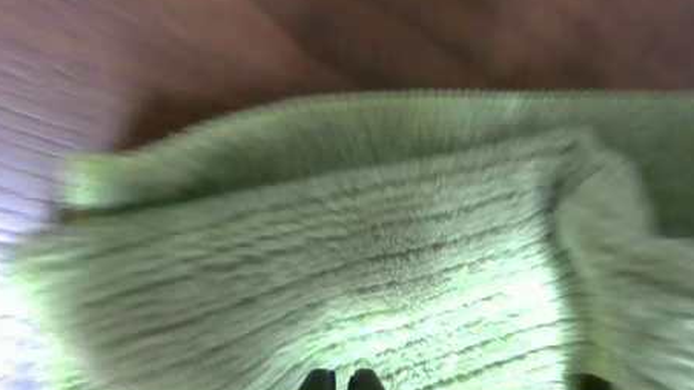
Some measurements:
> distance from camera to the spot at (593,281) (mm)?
~144 mm.
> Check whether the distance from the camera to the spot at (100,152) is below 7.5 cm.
No.
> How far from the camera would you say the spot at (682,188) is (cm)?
~17.1 cm.
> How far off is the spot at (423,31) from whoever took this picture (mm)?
~135 mm.
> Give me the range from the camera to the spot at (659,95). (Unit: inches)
~6.5 in.
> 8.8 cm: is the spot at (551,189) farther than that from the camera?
Yes.
